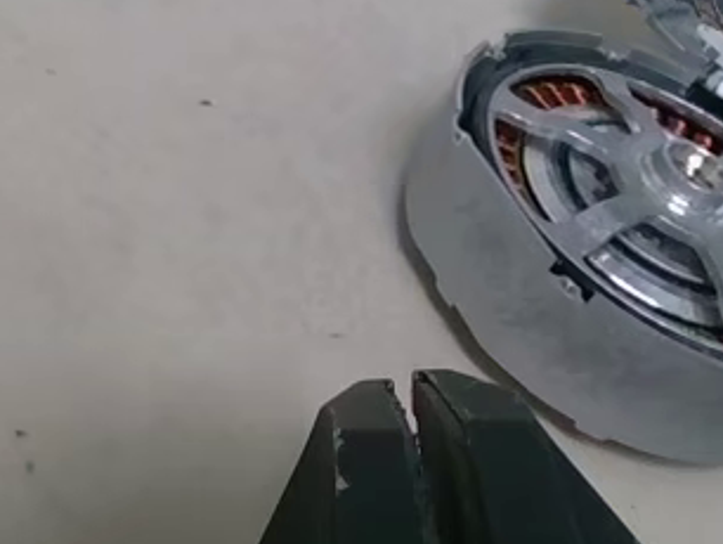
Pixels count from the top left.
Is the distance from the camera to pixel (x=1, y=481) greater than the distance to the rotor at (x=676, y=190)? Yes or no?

no

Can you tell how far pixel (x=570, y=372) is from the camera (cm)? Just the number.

15.3

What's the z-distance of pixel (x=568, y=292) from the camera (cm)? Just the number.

14.9

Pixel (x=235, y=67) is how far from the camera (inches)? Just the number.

6.9

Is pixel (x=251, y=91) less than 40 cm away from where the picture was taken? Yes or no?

yes

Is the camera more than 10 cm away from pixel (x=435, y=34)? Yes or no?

yes

